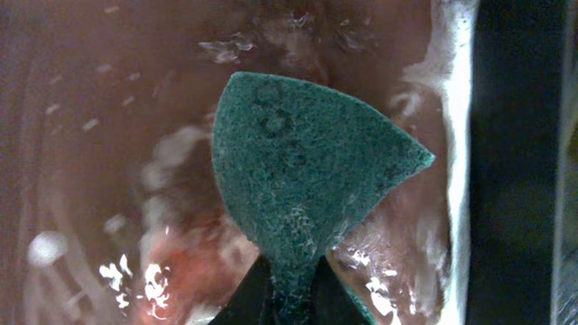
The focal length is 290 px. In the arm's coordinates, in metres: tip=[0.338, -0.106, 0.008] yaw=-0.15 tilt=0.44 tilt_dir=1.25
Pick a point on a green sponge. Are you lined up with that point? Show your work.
Green sponge: pixel (307, 189)
Spot straight below the gripper: (288, 266)
Offset right in the image ≈ 0.004 m
Offset up in the image ≈ 0.028 m
Image right, in the arm's axes = (cos(yaw), sin(yaw)) = (cos(-0.15), sin(-0.15)) = (0.989, -0.149)
Image up, in the arm's axes = (-sin(yaw), cos(yaw)) = (0.149, 0.989)
Move = offset right × image right + offset up × image up = 0.004 × (0.989, -0.149) + 0.028 × (0.149, 0.989) = (0.008, 0.027) m
New position = tip + move = (0.338, -0.106) + (0.008, 0.027) = (0.346, -0.079) m
Distance to move = √(0.008² + 0.027²) = 0.028 m
Lined up (within 0.02 m)? 0.028 ≥ 0.02, so no
